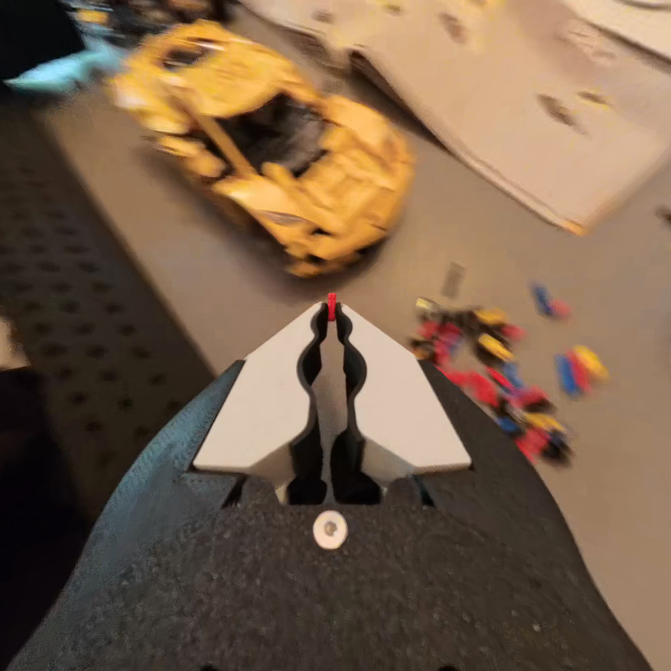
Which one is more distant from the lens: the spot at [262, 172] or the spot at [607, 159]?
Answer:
Comparing how far the spot at [262, 172] and the spot at [607, 159] are from the camera, the farther is the spot at [607, 159].
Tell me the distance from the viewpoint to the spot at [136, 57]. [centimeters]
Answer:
Judging by eye, the spot at [136, 57] is 23.5 centimetres from the camera.
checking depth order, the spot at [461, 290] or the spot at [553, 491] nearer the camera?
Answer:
Of the two, the spot at [461, 290] and the spot at [553, 491], the one nearest the camera is the spot at [553, 491].
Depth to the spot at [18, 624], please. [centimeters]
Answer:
In this image, the depth of the spot at [18, 624] is roughly 14.5 centimetres.
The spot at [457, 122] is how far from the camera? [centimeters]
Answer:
The distance from the camera to the spot at [457, 122] is 25.1 centimetres.
